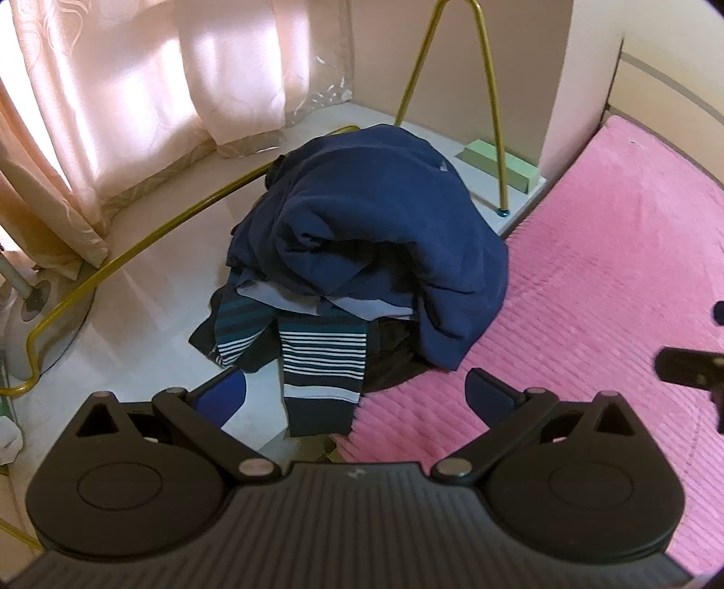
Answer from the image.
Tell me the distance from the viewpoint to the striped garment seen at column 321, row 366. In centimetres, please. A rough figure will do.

44

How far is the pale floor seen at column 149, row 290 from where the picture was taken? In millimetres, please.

570

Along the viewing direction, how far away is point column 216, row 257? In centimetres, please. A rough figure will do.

61

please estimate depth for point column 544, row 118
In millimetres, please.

640

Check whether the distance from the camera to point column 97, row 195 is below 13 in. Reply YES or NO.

NO.

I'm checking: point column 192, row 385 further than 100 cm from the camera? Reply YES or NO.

NO.

